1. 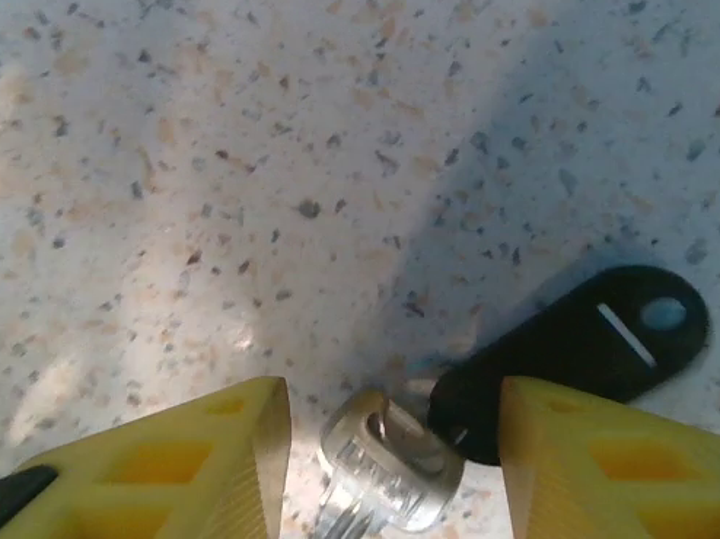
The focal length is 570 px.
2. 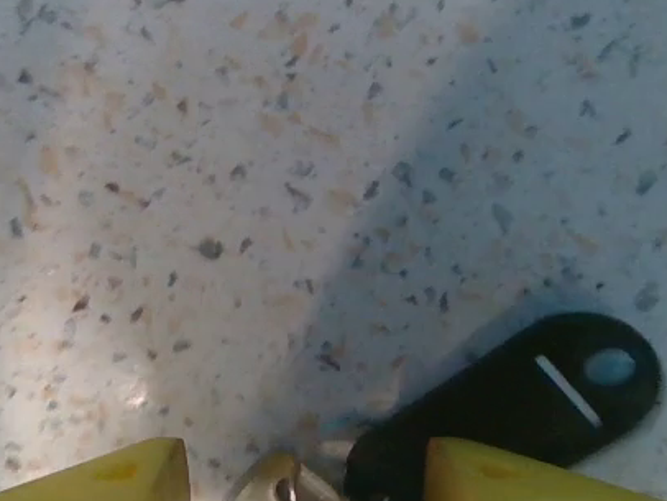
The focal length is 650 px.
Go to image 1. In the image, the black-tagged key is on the right.
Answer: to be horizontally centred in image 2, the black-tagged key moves left.
